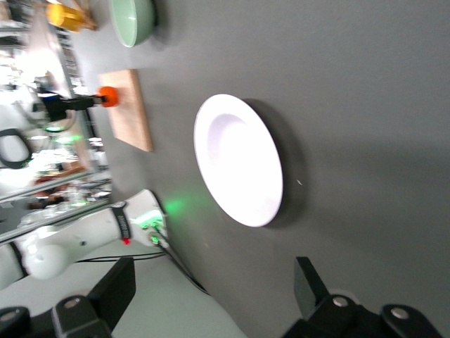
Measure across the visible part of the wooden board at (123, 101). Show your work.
Real span ≈ 23.9 cm
Edges: (117, 71), (133, 145)
Span in the image = sqrt((133 - 117)^2 + (145 - 71)^2) = 76 px
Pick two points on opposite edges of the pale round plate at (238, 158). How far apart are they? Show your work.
Real span ≈ 21.2 cm
Edges: (215, 96), (262, 225)
Span in the image = sqrt((262 - 215)^2 + (225 - 96)^2) = 137 px
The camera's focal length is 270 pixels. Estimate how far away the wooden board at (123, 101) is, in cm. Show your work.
Depth = focal length * real span / span in the image = 270 * 23.9 / 76 = 84.9 cm
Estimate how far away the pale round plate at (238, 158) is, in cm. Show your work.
Depth = focal length * real span / span in the image = 270 * 21.2 / 137 = 41.8 cm
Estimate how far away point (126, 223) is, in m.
0.882
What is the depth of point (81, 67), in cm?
123.8
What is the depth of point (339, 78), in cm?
28.6
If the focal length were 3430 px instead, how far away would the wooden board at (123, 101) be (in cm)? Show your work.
Depth = focal length * real span / span in the image = 3430 * 23.9 / 76 = 1078.6 cm
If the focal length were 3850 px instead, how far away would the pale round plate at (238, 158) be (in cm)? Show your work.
Depth = focal length * real span / span in the image = 3850 * 21.2 / 137 = 595.8 cm
